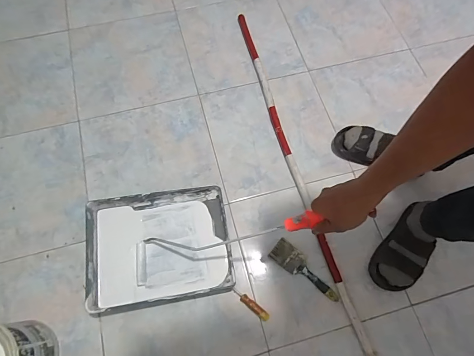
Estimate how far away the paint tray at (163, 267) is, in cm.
82.6
